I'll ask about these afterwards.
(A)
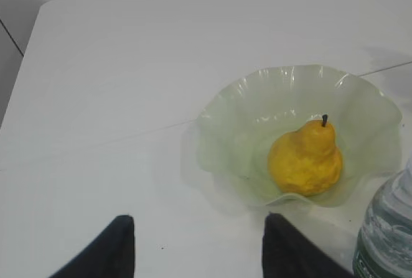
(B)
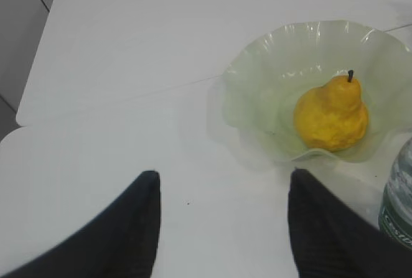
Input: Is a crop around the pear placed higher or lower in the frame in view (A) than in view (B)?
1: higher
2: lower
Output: 2
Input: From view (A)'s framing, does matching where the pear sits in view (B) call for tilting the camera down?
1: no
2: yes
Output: 2
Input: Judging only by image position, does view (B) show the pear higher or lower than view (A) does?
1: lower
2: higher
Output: 2
